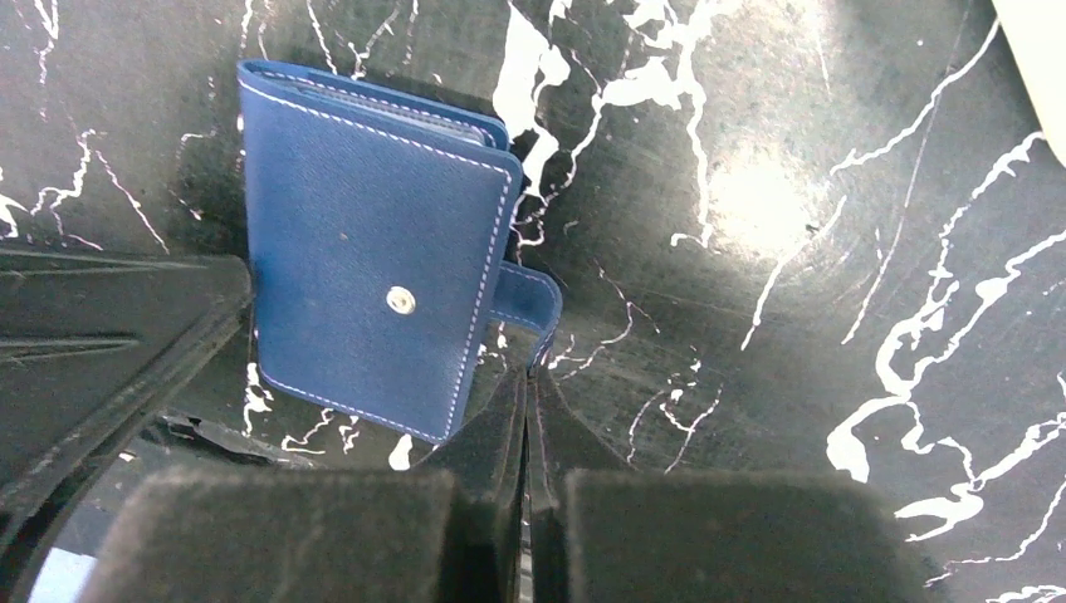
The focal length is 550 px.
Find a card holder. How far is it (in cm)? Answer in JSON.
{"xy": [382, 172], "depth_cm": 13.9}
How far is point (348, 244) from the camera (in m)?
0.152
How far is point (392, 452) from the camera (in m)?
0.225
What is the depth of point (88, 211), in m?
0.184
